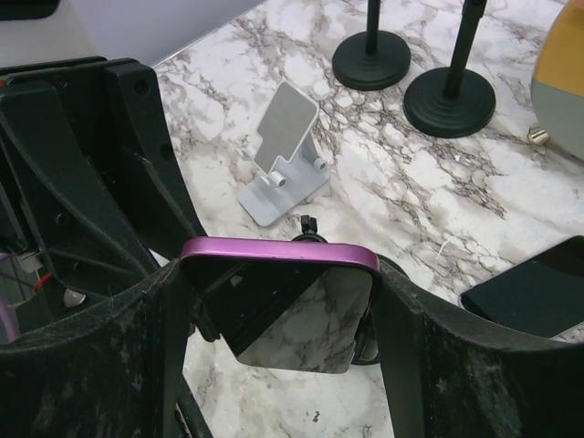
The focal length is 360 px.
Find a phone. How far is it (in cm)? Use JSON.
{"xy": [286, 303], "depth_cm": 13.7}
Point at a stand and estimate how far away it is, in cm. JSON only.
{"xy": [371, 68], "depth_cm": 49.8}
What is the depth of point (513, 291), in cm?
34.4
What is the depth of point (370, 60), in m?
0.503
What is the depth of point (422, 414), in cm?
8.6
